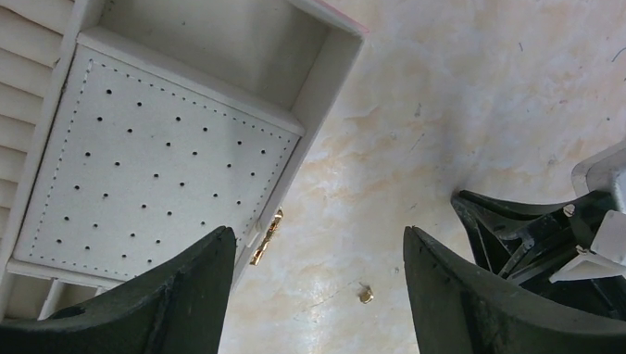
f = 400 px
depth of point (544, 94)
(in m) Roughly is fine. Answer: 0.32m.
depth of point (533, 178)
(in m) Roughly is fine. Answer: 0.36m.
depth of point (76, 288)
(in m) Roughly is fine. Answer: 0.20m.
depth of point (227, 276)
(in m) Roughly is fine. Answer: 0.14m.
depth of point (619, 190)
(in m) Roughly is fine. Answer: 0.16m.
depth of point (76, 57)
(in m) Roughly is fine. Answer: 0.15m.
